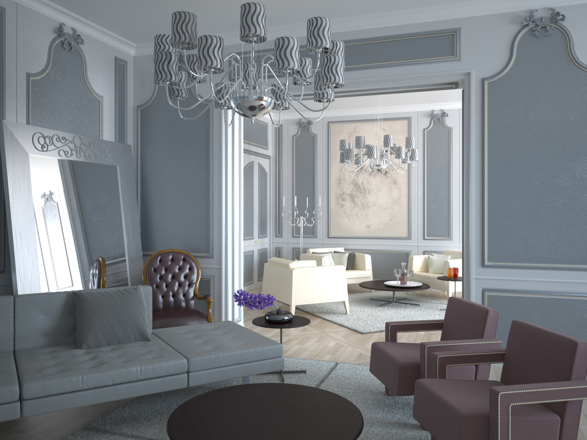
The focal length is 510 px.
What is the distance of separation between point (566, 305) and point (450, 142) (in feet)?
13.5

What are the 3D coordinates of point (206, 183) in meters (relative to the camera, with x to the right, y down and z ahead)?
(-0.79, -0.25, 4.64)

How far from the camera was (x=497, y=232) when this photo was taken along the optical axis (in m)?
3.84

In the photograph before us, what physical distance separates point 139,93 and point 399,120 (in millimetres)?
4157

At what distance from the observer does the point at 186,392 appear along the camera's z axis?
10.7 feet

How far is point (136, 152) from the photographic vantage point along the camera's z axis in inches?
192

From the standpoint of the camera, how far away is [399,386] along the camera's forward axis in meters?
2.71

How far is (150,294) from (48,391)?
1014mm

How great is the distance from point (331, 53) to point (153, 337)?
6.64 ft

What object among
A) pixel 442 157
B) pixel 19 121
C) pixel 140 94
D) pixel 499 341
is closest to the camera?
pixel 499 341

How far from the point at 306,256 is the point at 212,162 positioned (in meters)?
3.01

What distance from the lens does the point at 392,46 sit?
4088 millimetres

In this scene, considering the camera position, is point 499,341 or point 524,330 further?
point 499,341

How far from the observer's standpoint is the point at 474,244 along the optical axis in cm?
389

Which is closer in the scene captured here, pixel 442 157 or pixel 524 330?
pixel 524 330

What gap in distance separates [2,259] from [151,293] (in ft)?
3.64

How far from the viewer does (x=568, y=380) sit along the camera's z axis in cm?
211

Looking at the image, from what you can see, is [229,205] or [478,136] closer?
[478,136]

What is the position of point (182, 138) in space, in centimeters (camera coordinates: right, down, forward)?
(-104, -68, 472)

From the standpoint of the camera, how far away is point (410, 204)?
7.61m

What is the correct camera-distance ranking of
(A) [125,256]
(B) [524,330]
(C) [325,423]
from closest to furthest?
(C) [325,423], (B) [524,330], (A) [125,256]

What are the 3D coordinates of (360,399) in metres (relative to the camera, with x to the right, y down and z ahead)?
(0.41, 1.16, 3.13)

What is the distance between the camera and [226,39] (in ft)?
15.0
